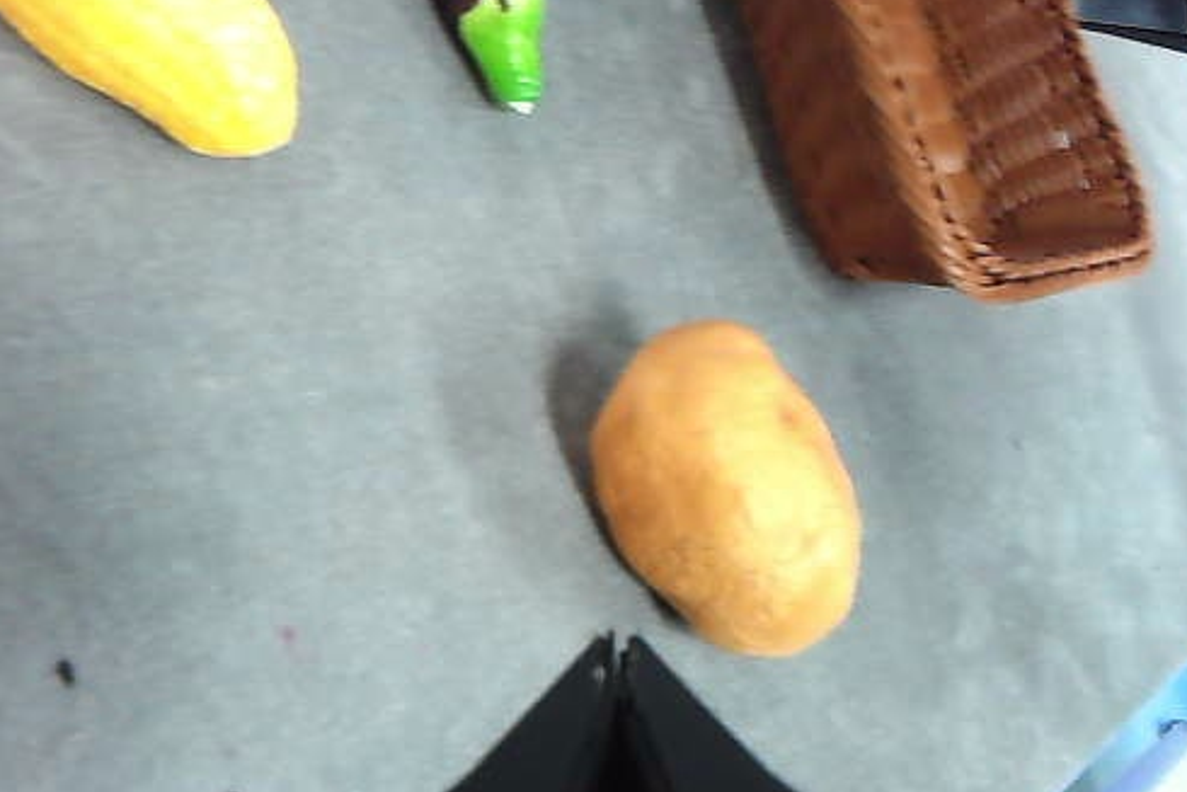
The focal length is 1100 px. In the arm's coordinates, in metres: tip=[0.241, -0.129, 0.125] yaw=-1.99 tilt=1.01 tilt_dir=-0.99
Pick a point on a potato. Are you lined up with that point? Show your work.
Potato: pixel (725, 488)
Going straight down, the gripper lands at: (225, 787)
Error right in the image: about 0.095 m
Error up in the image: about 0.073 m
Image right, in the arm's axes = (cos(yaw), sin(yaw)) = (cos(-1.99), sin(-1.99)) = (-0.407, -0.913)
Image up, in the arm's axes = (-sin(yaw), cos(yaw)) = (0.913, -0.407)
Move = error right * image right + error up * image up = 0.095 * (-0.407, -0.913) + 0.073 * (0.913, -0.407) = (0.028, -0.116) m
Target = tip + move = (0.241, -0.129) + (0.028, -0.116) = (0.269, -0.245) m
Length of the move = sqrt(0.028^2 + (-0.116)^2) = 0.119 m
Lined up (within 0.02 m)? 0.119 >= 0.02, so no
